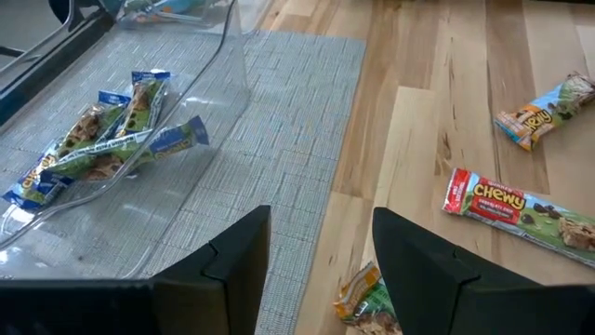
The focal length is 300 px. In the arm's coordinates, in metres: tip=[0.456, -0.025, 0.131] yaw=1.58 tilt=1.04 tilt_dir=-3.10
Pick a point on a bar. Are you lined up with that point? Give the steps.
Bar: pixel (368, 300)
Going straight down, the gripper lands at: (324, 312)
Error right in the picture ~ 0.029 m
Error up in the picture ~ 0.004 m
Picture right, in the arm's axes = (cos(yaw), sin(yaw)) = (cos(1.58), sin(1.58)) = (-0.009, 1.000)
Picture up, in the arm's axes = (-sin(yaw), cos(yaw)) = (-1.000, -0.009)
Move = error right * picture right + error up * picture up = 0.029 * (-0.009, 1.000) + 0.004 * (-1.000, -0.009) = (-0.004, 0.029) m
New position = tip + move = (0.456, -0.025) + (-0.004, 0.029) = (0.452, 0.004) m
Distance to move = sqrt((-0.004)**2 + 0.029**2) = 0.029 m
Lined up (within 0.02 m)? 0.029 >= 0.02, so no
